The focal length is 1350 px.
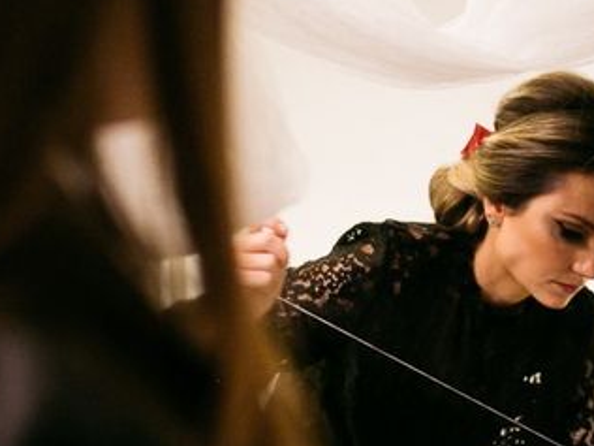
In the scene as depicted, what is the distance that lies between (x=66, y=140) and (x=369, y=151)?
131 centimetres

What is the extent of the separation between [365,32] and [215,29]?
3.36ft

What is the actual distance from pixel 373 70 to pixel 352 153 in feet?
0.79

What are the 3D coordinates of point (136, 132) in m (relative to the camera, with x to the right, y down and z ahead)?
(-0.05, -0.03, 0.41)

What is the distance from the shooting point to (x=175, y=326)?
15.3 inches

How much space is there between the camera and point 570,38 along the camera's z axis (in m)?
1.54

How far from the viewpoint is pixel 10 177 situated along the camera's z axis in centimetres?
36

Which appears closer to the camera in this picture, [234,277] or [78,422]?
[78,422]

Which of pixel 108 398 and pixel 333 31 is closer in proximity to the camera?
pixel 108 398

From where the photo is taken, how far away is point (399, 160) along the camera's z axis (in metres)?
1.68

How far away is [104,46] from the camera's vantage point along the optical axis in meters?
0.37

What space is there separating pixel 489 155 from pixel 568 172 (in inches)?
3.6

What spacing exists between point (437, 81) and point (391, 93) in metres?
0.18

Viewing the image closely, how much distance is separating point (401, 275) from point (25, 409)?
121cm

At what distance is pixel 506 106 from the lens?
1524mm

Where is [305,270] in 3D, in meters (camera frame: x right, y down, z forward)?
(0.01, 0.05, 1.48)

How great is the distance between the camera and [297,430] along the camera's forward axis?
449 millimetres

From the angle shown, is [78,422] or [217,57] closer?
[78,422]

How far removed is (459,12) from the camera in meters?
1.82

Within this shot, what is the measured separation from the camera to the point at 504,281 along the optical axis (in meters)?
1.52

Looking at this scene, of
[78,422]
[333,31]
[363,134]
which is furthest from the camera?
[363,134]

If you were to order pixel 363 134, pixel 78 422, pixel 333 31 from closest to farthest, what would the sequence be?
pixel 78 422 < pixel 333 31 < pixel 363 134

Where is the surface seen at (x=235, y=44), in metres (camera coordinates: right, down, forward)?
(-0.02, -0.06, 0.43)
